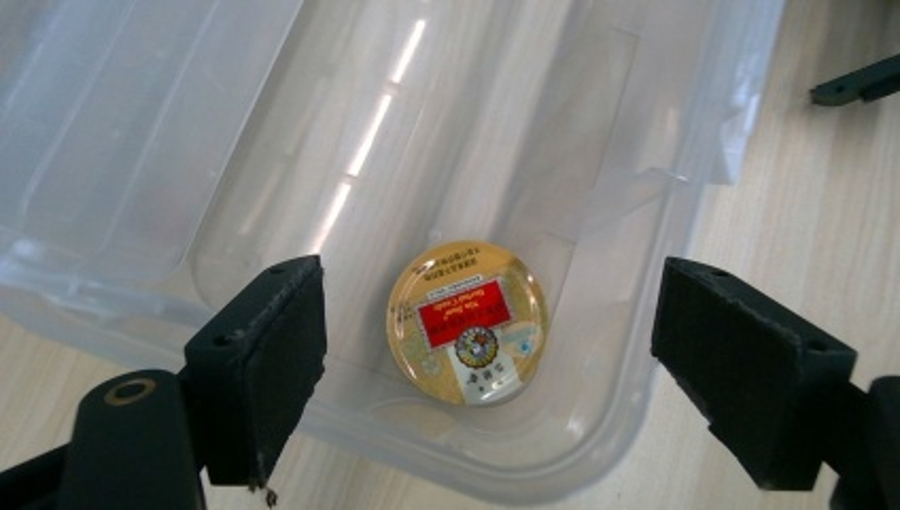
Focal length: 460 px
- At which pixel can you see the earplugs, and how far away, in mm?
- earplugs not visible
